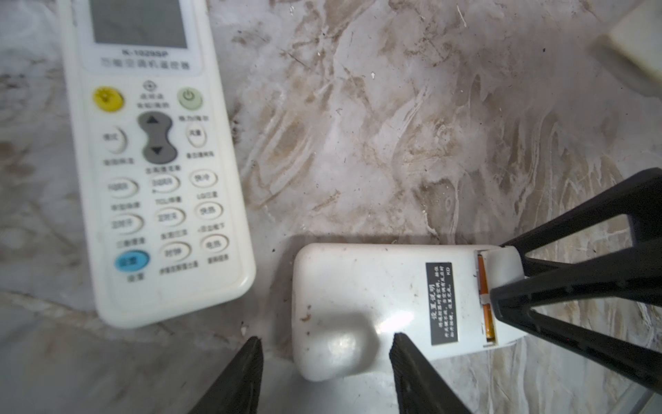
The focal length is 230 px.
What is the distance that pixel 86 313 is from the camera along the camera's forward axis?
8.8 centimetres

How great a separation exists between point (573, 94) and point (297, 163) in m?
0.288

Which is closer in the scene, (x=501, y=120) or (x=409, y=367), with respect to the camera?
(x=409, y=367)

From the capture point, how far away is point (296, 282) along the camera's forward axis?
10.2 centimetres

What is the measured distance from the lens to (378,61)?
0.152 metres

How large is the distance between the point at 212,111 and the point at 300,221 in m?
0.059

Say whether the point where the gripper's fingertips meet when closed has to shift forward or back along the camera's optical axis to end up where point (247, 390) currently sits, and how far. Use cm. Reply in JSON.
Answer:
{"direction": "back", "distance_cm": 1.8}

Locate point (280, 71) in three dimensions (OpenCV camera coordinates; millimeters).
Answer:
(-26, -75, 128)

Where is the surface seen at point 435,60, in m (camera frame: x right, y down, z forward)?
(0.079, -0.107, 0.170)

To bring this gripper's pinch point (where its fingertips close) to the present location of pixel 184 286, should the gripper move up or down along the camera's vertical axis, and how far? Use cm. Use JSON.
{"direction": "up", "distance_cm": 2.9}

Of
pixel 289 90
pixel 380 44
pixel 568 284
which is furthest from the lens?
pixel 380 44

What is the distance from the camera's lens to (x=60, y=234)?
88 millimetres

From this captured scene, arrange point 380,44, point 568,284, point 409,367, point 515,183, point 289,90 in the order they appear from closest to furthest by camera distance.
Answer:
1. point 409,367
2. point 568,284
3. point 289,90
4. point 380,44
5. point 515,183

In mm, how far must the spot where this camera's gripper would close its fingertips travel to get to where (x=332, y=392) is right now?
35

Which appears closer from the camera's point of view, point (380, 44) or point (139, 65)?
point (139, 65)

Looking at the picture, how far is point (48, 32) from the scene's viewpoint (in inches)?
3.81

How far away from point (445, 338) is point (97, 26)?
189 millimetres

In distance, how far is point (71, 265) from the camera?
8.8 centimetres

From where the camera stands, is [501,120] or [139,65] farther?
[501,120]

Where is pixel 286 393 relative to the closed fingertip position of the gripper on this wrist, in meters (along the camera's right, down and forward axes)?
(-0.018, 0.024, 0.013)

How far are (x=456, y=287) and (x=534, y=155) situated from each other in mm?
149

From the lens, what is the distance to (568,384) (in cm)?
16.6

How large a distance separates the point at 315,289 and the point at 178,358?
0.061 meters

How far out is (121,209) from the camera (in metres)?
0.077

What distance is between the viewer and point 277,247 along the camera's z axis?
114mm

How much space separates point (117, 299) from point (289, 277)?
6.3cm

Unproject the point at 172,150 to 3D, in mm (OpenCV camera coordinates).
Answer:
(-55, -23, 84)
